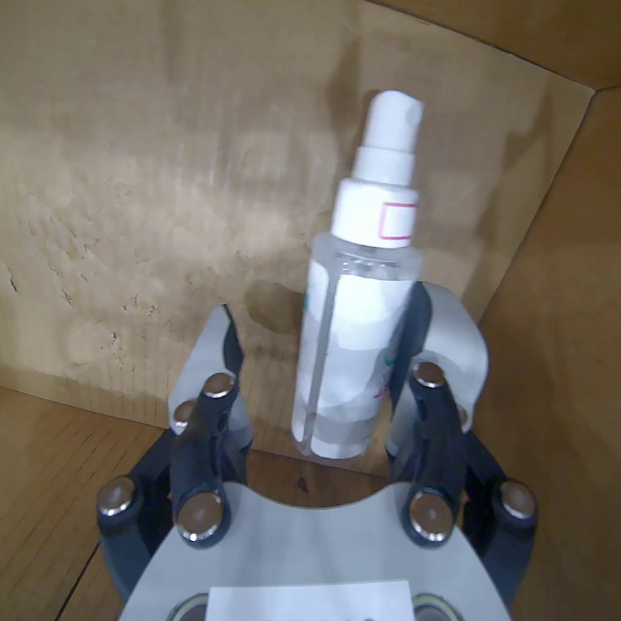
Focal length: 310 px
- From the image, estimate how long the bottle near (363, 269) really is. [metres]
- Approx. 0.131 meters
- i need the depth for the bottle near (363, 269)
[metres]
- Approx. 0.091 meters
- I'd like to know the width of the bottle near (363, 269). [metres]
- Approx. 0.033 meters
